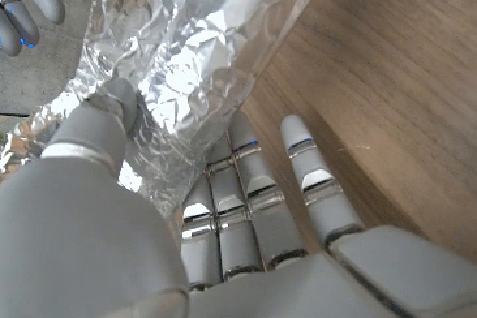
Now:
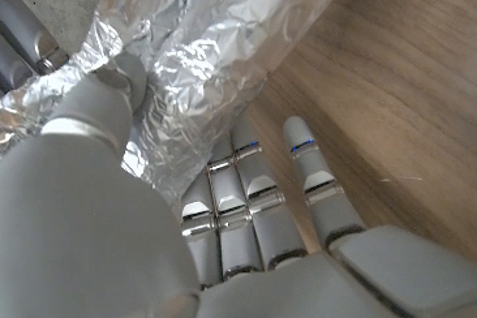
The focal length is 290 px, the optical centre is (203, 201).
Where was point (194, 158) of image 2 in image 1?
moved
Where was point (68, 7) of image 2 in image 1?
out of view
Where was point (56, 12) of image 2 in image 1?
out of view
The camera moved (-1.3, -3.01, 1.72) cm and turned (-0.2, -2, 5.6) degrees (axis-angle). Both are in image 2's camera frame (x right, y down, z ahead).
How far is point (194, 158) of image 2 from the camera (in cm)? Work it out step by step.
Same point in image 1: it moved, so can't triangulate
Depth: about 12.1 cm
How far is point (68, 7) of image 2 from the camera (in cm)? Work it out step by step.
Same point in image 1: out of view, so can't triangulate
Depth: about 74.5 cm
